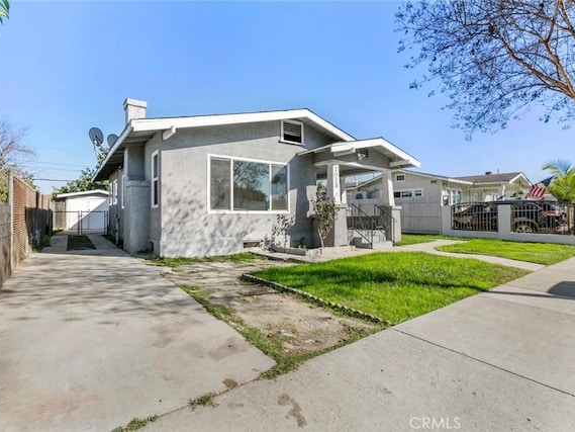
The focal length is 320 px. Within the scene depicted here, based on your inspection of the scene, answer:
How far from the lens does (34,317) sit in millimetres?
4287

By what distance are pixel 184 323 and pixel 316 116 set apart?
9.41 metres

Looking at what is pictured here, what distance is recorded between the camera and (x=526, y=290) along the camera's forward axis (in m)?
6.03

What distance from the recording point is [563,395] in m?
2.72

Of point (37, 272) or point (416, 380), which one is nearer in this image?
point (416, 380)

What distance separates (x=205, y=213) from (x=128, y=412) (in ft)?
25.3

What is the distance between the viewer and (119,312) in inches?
180

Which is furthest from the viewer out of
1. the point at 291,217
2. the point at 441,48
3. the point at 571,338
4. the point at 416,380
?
the point at 291,217

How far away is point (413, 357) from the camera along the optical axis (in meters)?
3.30

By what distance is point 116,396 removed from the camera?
8.19 feet

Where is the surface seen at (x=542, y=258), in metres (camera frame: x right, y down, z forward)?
(7.27, 1.21, 9.37)

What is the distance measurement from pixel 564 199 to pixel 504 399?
21.2 meters

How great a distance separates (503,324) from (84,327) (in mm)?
5453

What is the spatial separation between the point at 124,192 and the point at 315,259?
762 cm

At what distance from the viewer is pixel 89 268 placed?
7.93 meters

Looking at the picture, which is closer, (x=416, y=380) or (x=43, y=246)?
(x=416, y=380)

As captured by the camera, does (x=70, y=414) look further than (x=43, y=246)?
No

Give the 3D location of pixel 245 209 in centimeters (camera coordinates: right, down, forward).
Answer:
(-143, -20, 1055)

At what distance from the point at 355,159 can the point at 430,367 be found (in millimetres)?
9910

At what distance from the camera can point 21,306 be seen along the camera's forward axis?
4.75 metres

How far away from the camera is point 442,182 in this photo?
2327 cm

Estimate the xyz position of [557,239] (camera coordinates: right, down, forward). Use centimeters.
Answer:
(1117, 96, 1361)

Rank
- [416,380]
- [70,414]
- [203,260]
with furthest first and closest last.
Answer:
[203,260] > [416,380] > [70,414]
